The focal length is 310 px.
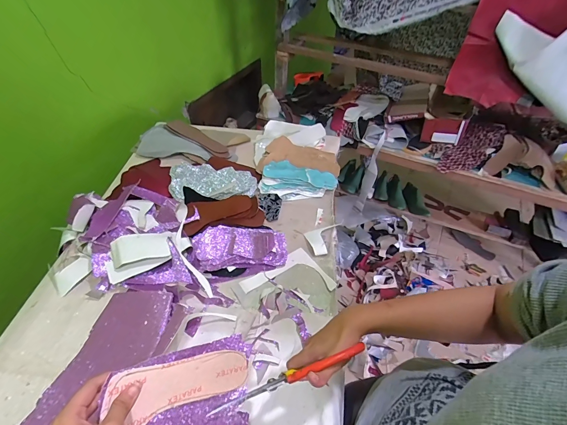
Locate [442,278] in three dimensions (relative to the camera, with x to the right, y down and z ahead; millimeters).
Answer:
(787, 327, 1512)

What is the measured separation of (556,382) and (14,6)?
1.24 metres

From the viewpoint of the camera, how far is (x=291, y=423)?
0.47 m

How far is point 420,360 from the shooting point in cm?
47.0

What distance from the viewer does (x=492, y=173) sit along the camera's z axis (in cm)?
111.4

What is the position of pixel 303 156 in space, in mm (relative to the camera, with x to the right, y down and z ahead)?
(58, -163, 886)

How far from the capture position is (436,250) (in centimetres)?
167.0

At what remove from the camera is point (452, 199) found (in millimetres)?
1574

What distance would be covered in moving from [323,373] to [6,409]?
50.9 cm

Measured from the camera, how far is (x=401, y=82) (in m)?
1.39

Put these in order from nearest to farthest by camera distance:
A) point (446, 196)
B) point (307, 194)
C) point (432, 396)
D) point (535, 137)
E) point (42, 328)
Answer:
point (432, 396) < point (42, 328) < point (307, 194) < point (535, 137) < point (446, 196)

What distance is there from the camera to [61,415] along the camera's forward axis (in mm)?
288

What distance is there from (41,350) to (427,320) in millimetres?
635

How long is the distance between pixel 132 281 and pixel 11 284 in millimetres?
712

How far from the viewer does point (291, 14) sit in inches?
46.25

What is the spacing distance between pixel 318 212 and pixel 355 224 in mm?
1074

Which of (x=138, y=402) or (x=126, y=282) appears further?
(x=126, y=282)

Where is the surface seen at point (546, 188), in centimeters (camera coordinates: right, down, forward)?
(94.1, -8.6, 109.3)

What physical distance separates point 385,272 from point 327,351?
1213 mm

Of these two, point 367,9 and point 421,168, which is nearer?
point 367,9

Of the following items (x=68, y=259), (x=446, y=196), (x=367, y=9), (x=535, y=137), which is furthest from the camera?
(x=446, y=196)

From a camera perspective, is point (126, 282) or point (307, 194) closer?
point (126, 282)

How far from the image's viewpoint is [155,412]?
33.9cm
